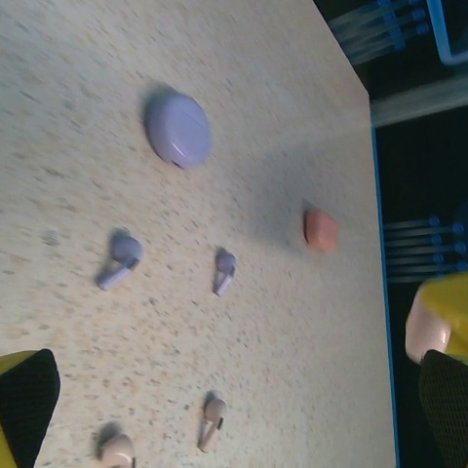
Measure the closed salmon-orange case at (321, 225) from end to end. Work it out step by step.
Real span ~ 4.5 cm
Endpoints: (321, 210), (321, 250)
Span in the image = 250 - 210 = 40 px
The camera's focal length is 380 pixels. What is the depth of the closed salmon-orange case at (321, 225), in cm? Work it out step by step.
Depth = focal length * real span / span in the image = 380 * 4.5 / 40 = 42.8 cm
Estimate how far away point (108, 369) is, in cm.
19.8
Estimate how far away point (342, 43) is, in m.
0.644
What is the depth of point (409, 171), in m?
0.782
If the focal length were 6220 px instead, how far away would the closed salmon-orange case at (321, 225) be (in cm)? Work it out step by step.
Depth = focal length * real span / span in the image = 6220 * 4.5 / 40 = 699.8 cm
